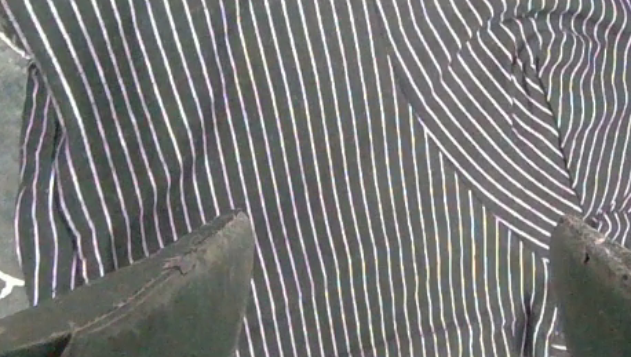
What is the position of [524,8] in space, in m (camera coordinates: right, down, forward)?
(0.076, -0.062, 0.206)

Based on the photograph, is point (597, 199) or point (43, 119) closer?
point (43, 119)

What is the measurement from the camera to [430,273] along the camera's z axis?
0.757ft

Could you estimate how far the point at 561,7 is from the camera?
0.683ft

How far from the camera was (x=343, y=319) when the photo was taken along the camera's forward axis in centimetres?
22.9

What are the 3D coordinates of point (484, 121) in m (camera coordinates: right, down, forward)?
(0.063, -0.021, 0.216)

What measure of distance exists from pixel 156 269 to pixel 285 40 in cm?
10.7

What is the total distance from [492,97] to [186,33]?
10.8 centimetres

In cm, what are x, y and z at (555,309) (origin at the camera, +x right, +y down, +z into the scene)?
(10.5, 5.7, 24.9)

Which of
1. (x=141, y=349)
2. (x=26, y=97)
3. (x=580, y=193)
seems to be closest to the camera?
(x=141, y=349)

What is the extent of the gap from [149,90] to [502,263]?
0.484 feet

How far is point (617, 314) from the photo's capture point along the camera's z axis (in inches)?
3.80

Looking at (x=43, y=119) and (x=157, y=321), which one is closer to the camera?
(x=157, y=321)

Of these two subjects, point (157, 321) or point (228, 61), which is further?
point (228, 61)

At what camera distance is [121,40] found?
0.607 feet

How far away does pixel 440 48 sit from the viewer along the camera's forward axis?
0.670 feet

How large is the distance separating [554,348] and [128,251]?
7.15 inches

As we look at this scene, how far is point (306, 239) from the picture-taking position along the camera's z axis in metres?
0.216

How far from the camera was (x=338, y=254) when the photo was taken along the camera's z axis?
220 millimetres

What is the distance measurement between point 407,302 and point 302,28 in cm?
11.2

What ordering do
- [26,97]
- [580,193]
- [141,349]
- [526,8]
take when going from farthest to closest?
[580,193]
[526,8]
[26,97]
[141,349]

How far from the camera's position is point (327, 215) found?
215 millimetres

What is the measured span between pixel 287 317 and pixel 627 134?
15.5 cm
